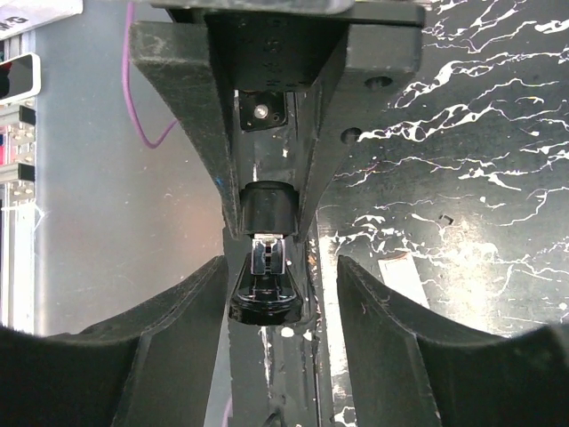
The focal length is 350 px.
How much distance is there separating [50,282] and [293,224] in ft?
2.03

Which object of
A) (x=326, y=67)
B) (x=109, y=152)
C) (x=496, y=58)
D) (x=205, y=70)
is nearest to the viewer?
(x=205, y=70)

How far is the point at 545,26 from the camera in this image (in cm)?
39.1

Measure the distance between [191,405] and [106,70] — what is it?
0.66m

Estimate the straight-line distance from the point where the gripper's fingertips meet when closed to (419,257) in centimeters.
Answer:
31.1

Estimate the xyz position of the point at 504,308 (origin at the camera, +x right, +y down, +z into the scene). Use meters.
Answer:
(0.243, 0.101, 0.381)

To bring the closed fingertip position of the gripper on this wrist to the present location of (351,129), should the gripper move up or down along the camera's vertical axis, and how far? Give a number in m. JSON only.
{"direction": "up", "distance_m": 0.052}

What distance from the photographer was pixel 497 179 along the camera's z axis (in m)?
0.39

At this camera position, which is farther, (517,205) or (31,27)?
(31,27)

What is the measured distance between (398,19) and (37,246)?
72.0 centimetres

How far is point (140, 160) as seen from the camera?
559mm

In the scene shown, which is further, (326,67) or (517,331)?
(517,331)

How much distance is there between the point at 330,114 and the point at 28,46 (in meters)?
0.81

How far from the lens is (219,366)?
1.595 ft

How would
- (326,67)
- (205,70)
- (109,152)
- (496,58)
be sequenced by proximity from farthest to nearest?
(109,152) → (496,58) → (326,67) → (205,70)

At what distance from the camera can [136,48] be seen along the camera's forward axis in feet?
0.30

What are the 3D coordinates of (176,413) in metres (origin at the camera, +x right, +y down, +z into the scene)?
(-0.025, 0.046, 0.081)

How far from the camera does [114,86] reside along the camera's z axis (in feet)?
1.94

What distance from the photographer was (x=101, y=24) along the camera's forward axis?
61.2 centimetres

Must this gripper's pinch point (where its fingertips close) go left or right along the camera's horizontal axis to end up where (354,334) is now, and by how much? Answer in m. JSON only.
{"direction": "right", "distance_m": 0.024}

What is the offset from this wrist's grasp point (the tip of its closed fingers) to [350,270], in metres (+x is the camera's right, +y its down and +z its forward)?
(0.025, -0.001, -0.025)

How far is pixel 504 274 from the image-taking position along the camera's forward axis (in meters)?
0.38

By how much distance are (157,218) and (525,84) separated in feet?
1.70

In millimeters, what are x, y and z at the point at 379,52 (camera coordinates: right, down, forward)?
(26, -45, 94)

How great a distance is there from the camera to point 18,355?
0.123ft

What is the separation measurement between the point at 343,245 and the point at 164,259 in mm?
272

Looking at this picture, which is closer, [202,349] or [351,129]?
[202,349]
